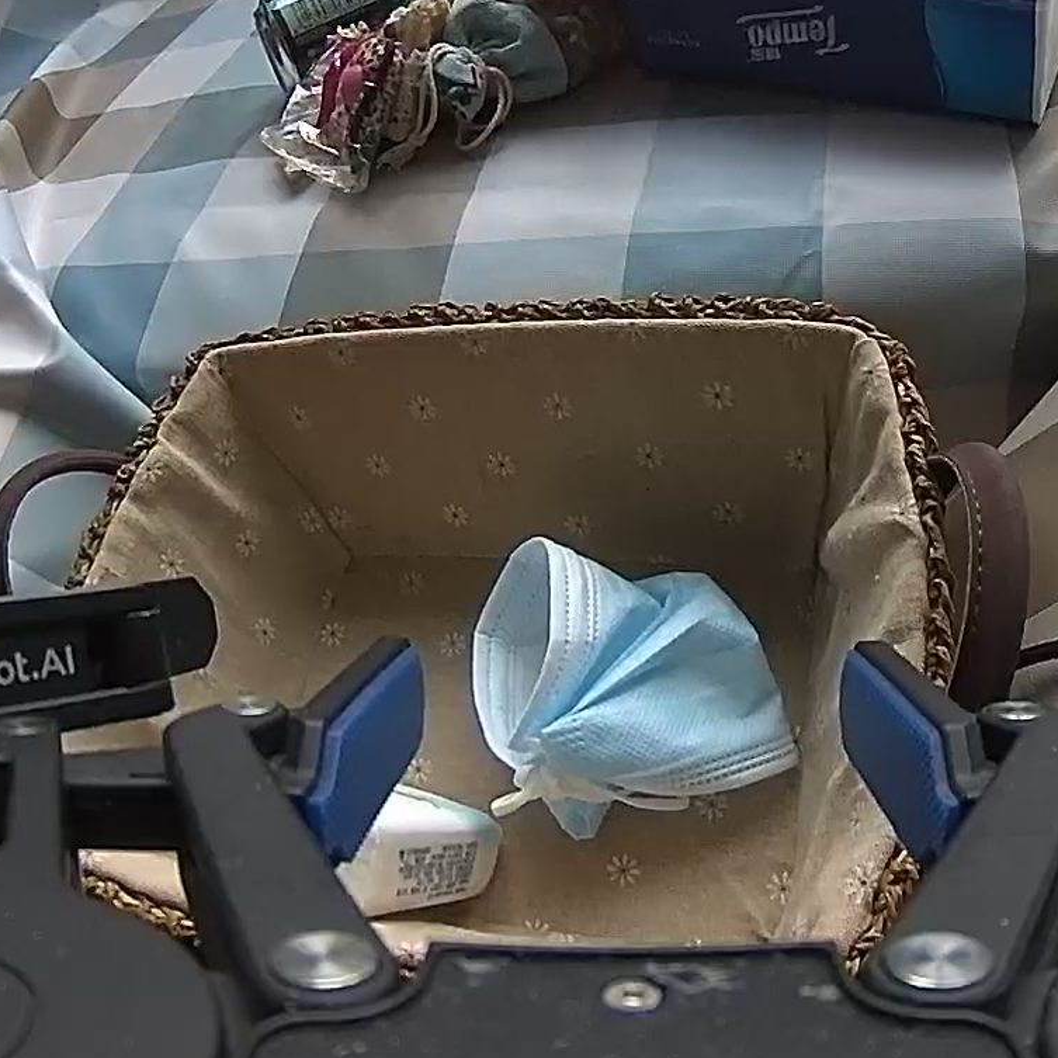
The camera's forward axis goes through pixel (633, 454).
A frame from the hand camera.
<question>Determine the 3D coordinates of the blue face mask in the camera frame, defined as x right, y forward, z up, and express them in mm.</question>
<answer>-8, 270, -72</answer>
